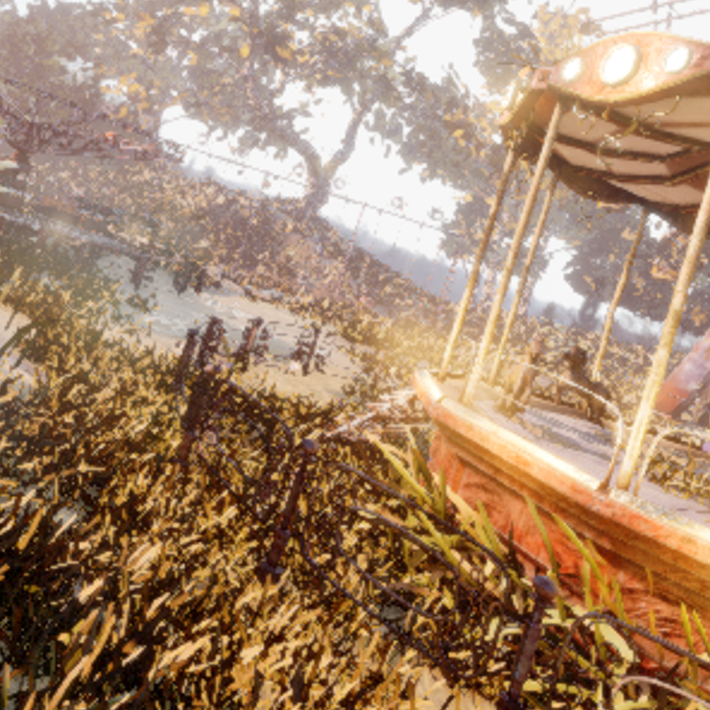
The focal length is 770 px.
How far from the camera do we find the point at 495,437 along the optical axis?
7380 mm

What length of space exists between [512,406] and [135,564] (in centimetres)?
481

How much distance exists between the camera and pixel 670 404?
41.9 metres

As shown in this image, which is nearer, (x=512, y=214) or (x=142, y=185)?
(x=142, y=185)

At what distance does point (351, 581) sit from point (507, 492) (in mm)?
1652

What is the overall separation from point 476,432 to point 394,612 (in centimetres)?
176

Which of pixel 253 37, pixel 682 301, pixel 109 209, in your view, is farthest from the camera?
pixel 253 37

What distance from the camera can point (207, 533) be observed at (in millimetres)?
7065

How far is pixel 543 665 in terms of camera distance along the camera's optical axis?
6.71 m

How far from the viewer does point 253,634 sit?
5759 mm

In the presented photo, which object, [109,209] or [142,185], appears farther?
[142,185]

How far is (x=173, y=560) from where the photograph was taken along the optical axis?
19.5ft

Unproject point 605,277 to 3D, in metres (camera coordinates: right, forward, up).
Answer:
(23.36, 77.47, 8.19)

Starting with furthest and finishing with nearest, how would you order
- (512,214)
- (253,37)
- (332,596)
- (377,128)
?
(512,214), (377,128), (253,37), (332,596)

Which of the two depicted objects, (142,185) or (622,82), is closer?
(622,82)

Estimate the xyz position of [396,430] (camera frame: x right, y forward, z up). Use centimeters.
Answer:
(51, 1158, -96)

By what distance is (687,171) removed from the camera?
1022cm

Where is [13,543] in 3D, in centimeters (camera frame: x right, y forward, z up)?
(-171, 388, -91)

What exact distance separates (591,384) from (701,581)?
547cm

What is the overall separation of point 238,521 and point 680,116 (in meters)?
5.83

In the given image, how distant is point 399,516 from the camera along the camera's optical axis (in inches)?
334

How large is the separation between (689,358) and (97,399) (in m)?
38.0

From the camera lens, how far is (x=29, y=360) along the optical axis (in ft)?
33.2
